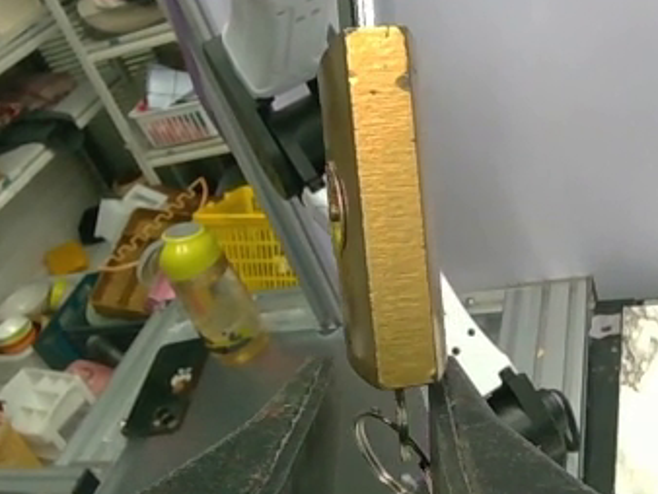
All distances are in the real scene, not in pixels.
From pixel 139,300 to pixel 528,362 it is 160.5 cm.
In this image, the depth of pixel 489,0 is roughly 65.0 cm.
Pixel 283,166 lies at roughly 56.1 cm from the camera.
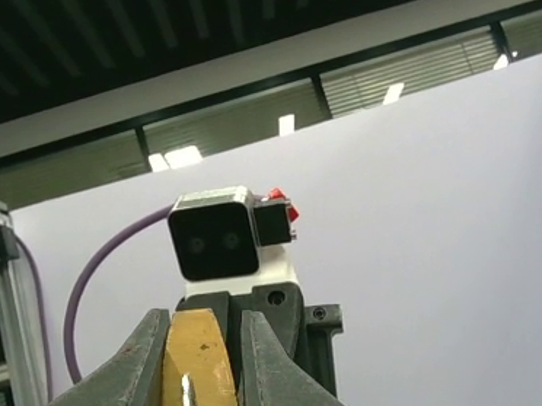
From pixel 130,6 to pixel 273,85 it is 83.9 cm.
In this image, the depth of pixel 29,275 is roughly 69.6 cm.
Pixel 273,85 lies at roughly 314.7 cm from the camera.
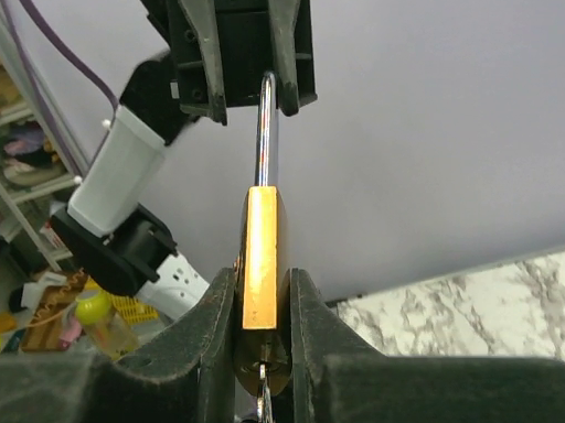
From pixel 305,181 to the padlock near 260,247 it is 64.3 cm.
In this image, the depth of pixel 305,181 is roughly 75.6 cm.
The steel shackle near 265,131 lies at roughly 16.3 cm from the camera.
